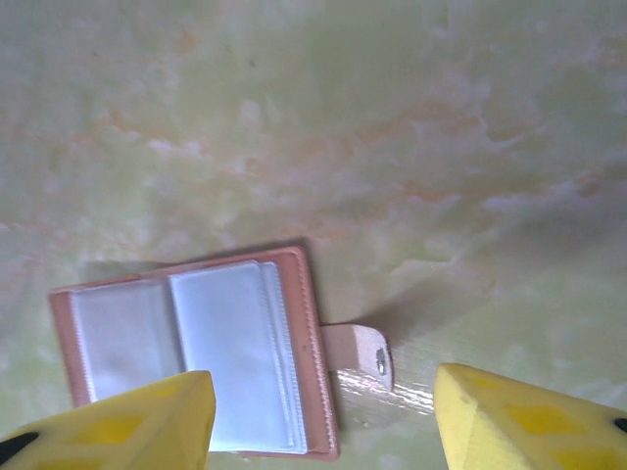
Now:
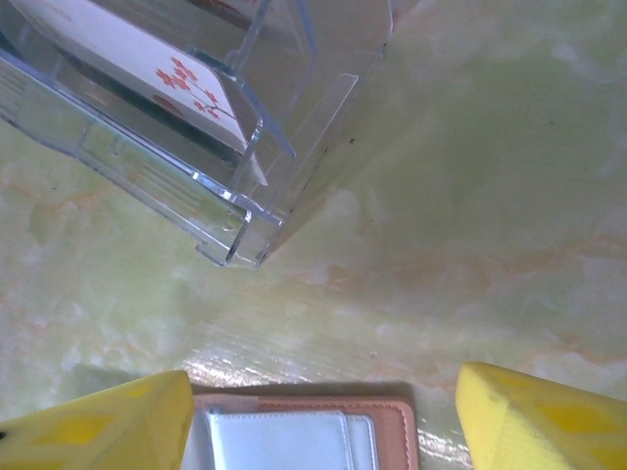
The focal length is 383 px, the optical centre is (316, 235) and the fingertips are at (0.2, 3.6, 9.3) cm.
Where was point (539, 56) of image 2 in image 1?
out of view
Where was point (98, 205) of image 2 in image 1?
[92, 141]
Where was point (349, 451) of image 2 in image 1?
[262, 290]
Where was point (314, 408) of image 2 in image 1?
[238, 261]
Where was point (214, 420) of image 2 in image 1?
[174, 281]
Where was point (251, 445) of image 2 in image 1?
[199, 295]
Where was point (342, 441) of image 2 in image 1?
[257, 283]
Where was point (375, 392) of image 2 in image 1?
[282, 247]
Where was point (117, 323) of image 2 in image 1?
[110, 227]
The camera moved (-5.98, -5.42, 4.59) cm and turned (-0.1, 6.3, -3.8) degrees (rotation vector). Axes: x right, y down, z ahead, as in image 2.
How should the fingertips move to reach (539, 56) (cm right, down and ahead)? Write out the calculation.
Same point in image 1: out of view, so can't triangulate
Estimated depth ≈ 12.3 cm
Right of the camera ≈ 7.3 cm
Down from the camera ≈ -5.9 cm
Offset = (right, down, depth) − fingertips = (7.3, -5.9, 12.3) − (0.2, 3.6, 9.3) = (7.1, -9.5, 3.0) cm
If I closed now, would that point be between the fingertips? no
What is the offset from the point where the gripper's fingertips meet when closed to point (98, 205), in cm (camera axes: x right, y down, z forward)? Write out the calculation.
Same point in image 1: (92, 141)
Lens distortion: small
With the camera's turn undone = (92, 141) rotated by (0.1, -6.3, 3.8) degrees = (39, 116)
Shift in y = 116 − 205 = -89 px
Pixels from centre = 116 − 235 = -119 px
Depth = (focal length × move down − pixels from centre × move ahead) ÷ shift = (383 × (-5.42) − (-119) × 4.59) ÷ (-89) = (-2075.86 − (-546.21)) ÷ (-89) = -1529.65 ÷ (-89) = 17.2 cm
Right of the camera = (x − centre x) × depth ÷ focal length = (98 − 316) × 17.2 ÷ 383 = -9.8 cm
Down from the camera = (y − centre y) × depth ÷ focal length = (205 − 235) × 17.2 ÷ 383 = -1.3 cm
Offset = (right, down, depth) − fingertips = (-9.8, -1.3, 17.2) − (0.2, 3.6, 9.3) = (-10.0, -4.9, 7.9) cm
If I closed now, would that point be between the fingertips? no
